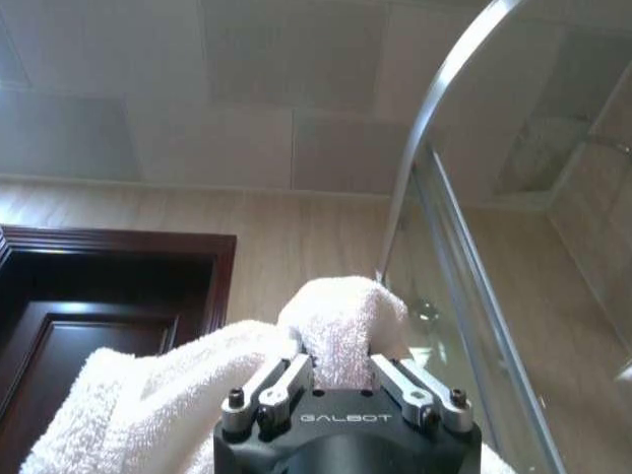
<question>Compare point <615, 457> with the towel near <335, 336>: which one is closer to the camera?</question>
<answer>the towel near <335, 336></answer>
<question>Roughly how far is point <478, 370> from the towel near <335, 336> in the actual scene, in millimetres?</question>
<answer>approx. 469 millimetres</answer>
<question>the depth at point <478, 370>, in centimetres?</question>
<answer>approx. 55.0 centimetres</answer>
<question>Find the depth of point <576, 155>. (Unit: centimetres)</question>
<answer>approx. 130.3 centimetres</answer>
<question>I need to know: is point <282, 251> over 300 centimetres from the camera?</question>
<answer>no</answer>
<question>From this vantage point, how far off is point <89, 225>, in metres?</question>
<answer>approx. 1.155 metres</answer>
